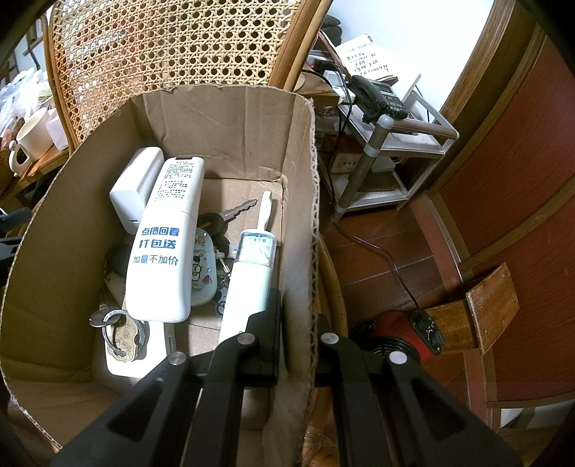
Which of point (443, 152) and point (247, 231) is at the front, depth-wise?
point (247, 231)

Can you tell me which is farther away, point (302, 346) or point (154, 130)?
point (154, 130)

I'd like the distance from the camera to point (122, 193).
5.2 inches

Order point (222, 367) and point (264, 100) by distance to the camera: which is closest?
point (222, 367)

